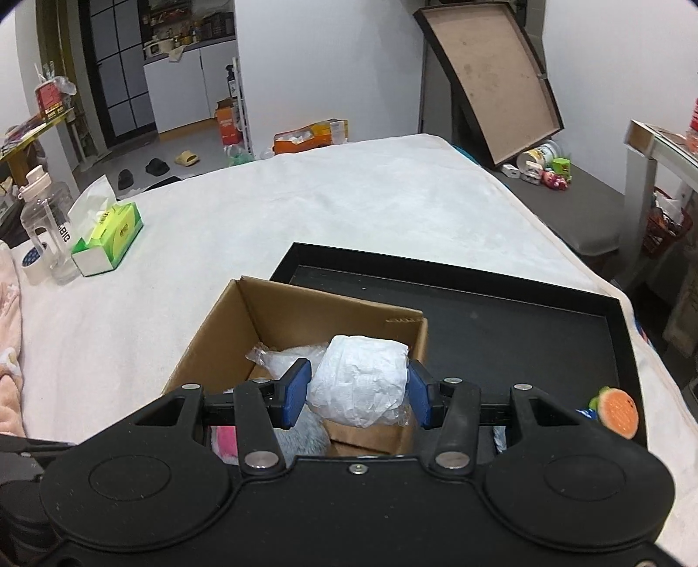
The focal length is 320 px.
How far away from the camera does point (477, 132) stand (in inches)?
25.26

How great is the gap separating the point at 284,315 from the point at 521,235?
1.235 ft

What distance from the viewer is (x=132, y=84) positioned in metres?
2.032

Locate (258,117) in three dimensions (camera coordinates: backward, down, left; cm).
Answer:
(-135.6, -81.0, 47.3)

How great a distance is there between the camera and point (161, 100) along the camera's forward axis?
6.386ft

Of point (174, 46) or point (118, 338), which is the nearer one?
point (118, 338)

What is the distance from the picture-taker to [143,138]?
2.330m

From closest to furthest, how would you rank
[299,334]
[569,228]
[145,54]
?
[299,334] < [569,228] < [145,54]

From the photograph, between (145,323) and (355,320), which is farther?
(145,323)

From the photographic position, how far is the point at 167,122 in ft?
6.907

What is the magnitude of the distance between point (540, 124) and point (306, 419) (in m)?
0.912

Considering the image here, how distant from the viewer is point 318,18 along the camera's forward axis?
42.91 inches

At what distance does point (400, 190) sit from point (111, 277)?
20.42 inches

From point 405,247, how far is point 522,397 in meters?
0.371

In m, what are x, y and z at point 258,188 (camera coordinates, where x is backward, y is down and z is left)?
(-0.572, -0.184, 0.186)

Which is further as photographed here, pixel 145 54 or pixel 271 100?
pixel 145 54

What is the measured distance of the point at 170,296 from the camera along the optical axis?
383 mm

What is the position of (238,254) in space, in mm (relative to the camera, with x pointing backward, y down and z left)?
(-439, -46, 169)

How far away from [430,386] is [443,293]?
27.5cm

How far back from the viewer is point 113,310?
14.43 inches

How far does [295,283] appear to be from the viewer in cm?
38.4

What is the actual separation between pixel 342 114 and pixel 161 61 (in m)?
1.709

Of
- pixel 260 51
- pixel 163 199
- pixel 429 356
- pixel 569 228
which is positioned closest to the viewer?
pixel 429 356
